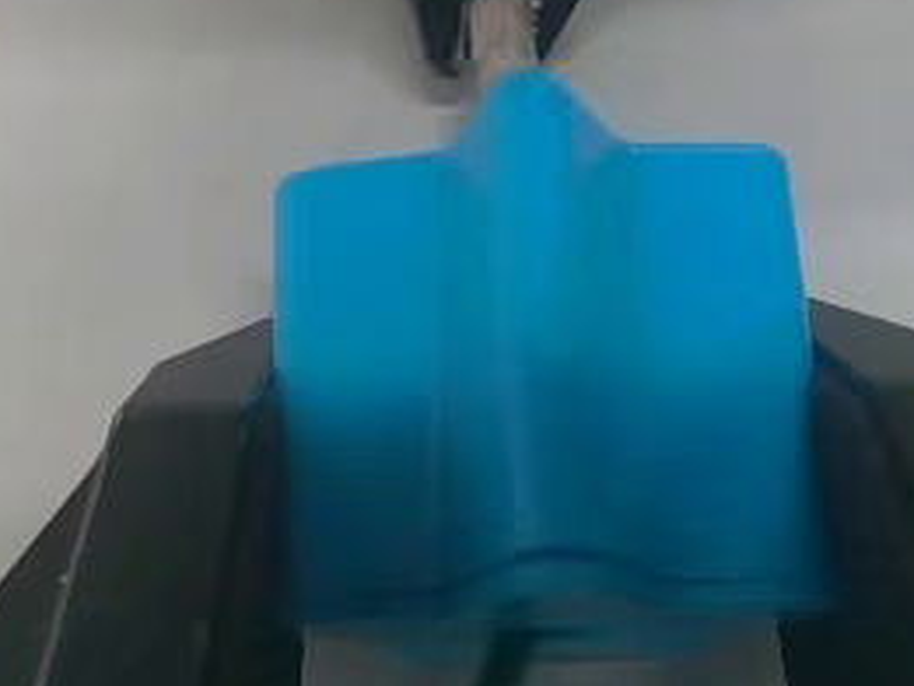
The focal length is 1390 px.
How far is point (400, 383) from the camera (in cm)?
7.8
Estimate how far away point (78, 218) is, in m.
0.11
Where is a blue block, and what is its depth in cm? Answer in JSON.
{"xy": [544, 334], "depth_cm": 7.7}
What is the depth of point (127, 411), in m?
0.07
